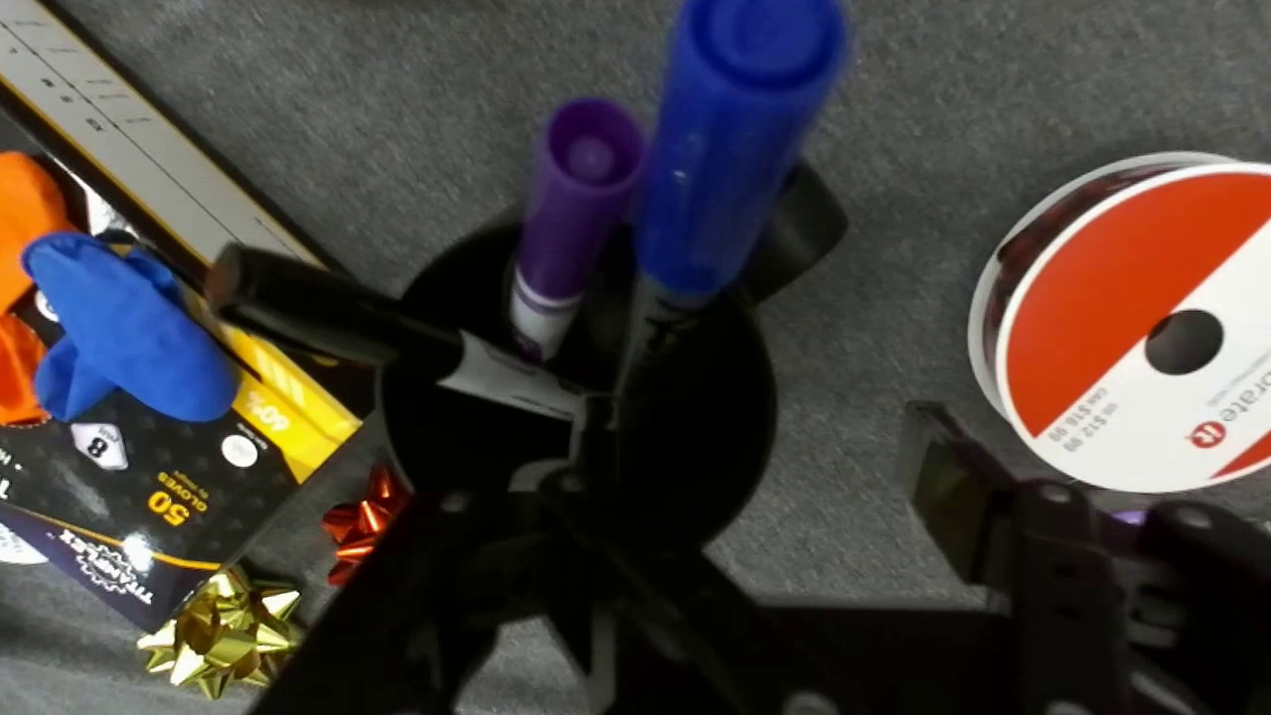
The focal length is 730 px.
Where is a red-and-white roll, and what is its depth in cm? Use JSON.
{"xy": [1118, 336], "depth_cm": 20.7}
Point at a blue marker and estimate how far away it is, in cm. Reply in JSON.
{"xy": [761, 51], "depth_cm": 6.1}
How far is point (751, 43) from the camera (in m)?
0.061
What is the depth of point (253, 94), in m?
0.236
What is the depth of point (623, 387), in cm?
16.5
